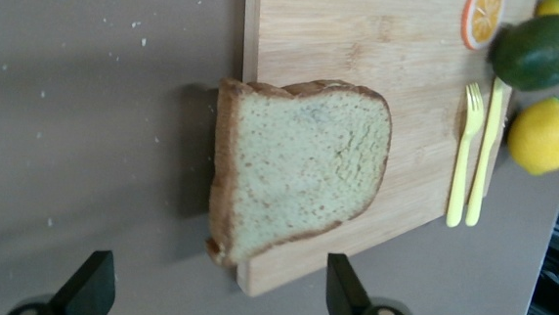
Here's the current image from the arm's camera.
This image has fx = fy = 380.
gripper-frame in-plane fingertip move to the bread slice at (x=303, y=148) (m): 0.046 right, 0.036 up
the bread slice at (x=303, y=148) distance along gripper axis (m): 0.081
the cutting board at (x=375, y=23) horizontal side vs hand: right
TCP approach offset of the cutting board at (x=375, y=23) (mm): 117
